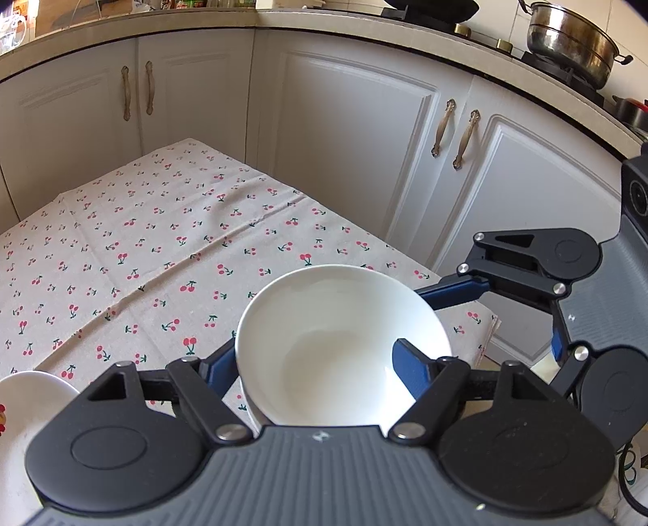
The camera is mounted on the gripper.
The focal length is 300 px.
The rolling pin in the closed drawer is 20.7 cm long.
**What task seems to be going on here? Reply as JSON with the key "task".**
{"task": "handling a white bowl on a table"}

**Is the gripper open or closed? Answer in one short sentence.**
The gripper is open, with its fingers apart.

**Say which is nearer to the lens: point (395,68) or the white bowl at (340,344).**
It's the white bowl at (340,344).

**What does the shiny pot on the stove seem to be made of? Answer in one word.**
Metal

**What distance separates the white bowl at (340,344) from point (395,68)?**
approx 64.1 centimeters

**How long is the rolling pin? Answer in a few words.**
20.7 cm long

